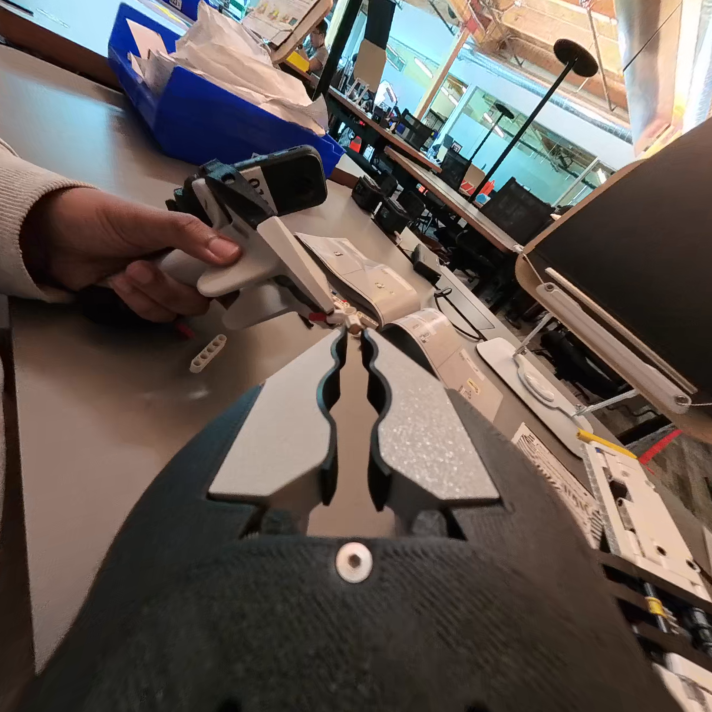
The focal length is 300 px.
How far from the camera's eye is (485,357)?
1.618ft

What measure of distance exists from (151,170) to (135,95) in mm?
129

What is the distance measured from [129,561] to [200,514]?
0.012 metres

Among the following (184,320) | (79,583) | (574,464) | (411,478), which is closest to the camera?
(411,478)

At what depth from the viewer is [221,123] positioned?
1.305ft

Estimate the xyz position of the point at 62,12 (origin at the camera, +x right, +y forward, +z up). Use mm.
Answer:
(-467, 476, 548)

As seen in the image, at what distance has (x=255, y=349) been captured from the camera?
255 mm

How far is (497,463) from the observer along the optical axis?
0.071 m

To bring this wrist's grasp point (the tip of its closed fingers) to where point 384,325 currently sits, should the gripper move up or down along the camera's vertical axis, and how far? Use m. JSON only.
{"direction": "up", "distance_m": 0.024}

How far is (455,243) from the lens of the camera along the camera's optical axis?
6.313 ft

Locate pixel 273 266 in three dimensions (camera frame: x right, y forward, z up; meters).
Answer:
(-0.045, 0.163, 0.049)

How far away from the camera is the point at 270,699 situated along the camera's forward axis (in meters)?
0.037

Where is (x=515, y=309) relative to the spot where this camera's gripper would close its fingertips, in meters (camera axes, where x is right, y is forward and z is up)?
(1.857, 3.322, 0.531)

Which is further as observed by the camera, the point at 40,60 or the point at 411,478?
the point at 40,60

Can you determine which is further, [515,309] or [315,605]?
[515,309]

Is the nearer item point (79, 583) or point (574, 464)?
point (79, 583)

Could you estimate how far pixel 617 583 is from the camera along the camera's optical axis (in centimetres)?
15.6

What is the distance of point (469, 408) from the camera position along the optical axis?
87 mm

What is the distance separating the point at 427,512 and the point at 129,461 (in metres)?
0.166

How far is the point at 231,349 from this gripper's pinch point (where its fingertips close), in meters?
0.135

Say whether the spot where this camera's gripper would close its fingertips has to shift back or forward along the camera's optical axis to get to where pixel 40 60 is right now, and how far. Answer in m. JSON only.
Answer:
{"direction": "forward", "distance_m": 0.244}

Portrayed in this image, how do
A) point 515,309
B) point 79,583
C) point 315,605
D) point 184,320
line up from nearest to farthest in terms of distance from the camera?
point 315,605
point 79,583
point 184,320
point 515,309

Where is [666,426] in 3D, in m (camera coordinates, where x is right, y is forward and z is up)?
(1.582, 1.521, -0.358)

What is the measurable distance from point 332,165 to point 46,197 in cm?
47.7

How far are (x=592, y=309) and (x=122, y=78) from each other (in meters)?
0.699

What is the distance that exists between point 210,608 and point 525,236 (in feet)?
9.259

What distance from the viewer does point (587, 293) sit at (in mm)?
395
